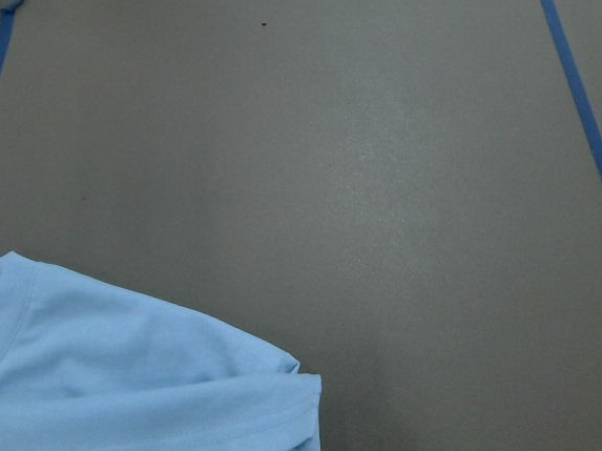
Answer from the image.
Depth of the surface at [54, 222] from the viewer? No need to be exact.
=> About 29 centimeters
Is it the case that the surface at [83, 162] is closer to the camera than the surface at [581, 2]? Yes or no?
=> Yes
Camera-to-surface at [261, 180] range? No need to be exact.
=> About 30 centimeters
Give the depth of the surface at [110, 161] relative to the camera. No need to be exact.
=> About 31 centimeters
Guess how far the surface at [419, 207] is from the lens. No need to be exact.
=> About 30 centimeters
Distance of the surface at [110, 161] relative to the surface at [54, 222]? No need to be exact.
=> About 5 centimeters
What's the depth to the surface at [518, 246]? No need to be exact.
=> About 29 centimeters
